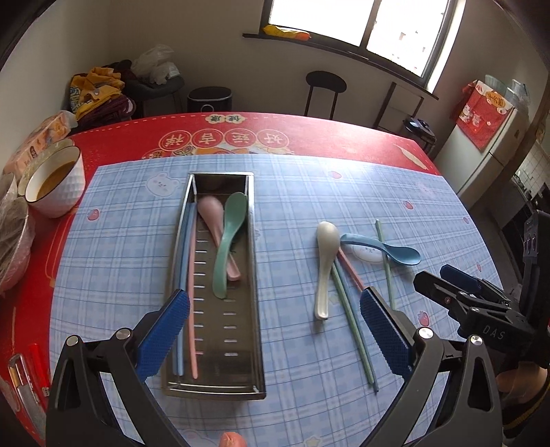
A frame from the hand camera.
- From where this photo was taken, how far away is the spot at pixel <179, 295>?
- 101 mm
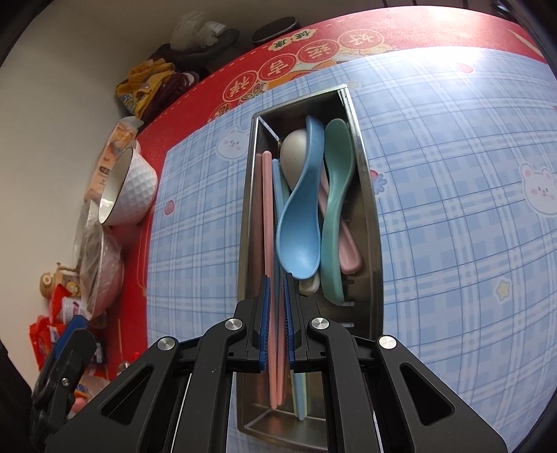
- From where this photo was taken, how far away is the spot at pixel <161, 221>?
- 295 mm
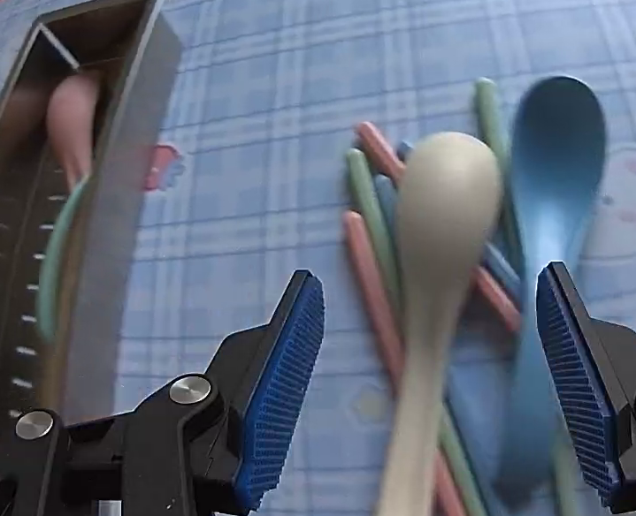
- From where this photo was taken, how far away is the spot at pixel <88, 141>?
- 251 mm
